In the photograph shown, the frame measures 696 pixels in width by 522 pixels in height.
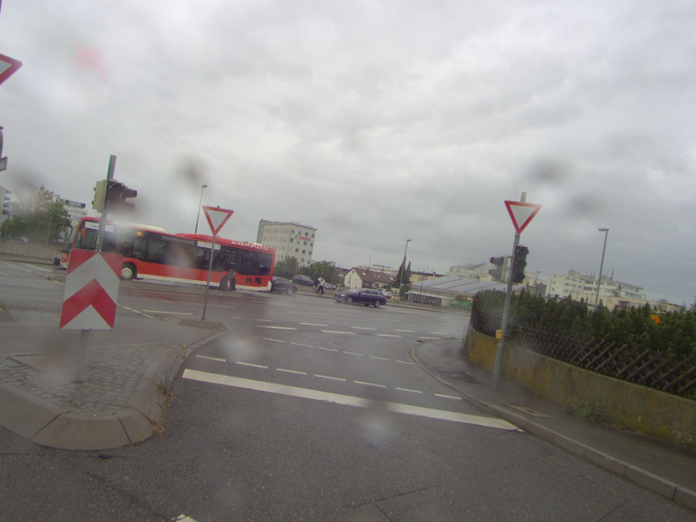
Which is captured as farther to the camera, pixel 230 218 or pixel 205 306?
pixel 205 306

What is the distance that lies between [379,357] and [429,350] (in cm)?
419

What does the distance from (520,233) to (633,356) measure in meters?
3.61

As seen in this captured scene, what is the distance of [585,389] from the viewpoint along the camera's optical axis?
25.6ft

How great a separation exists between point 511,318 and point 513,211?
2677mm

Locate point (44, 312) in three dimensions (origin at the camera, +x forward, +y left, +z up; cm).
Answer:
(902, 668, -108)

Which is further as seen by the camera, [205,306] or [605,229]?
[605,229]

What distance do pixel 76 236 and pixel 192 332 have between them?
14740mm

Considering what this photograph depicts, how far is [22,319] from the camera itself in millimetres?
7758

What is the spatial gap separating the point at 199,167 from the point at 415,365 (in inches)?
290

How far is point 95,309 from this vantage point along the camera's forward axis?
4035mm

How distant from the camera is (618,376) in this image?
7.45 meters

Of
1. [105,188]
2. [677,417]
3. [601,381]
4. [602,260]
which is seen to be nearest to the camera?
[677,417]

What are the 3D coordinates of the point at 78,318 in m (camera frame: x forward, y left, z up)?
(9.02, 5.91, -1.21)

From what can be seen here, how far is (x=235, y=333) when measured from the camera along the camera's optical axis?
10734 millimetres

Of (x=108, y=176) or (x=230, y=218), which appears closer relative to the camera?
(x=108, y=176)

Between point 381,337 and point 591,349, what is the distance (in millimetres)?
9073

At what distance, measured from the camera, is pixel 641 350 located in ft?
23.5

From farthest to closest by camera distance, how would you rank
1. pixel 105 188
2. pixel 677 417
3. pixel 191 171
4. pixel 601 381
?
pixel 191 171
pixel 105 188
pixel 601 381
pixel 677 417

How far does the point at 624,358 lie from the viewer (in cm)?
736

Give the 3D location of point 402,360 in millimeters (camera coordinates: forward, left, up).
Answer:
(11564, -1427, -2573)

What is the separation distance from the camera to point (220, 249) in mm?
25751

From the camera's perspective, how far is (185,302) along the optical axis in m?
4.33
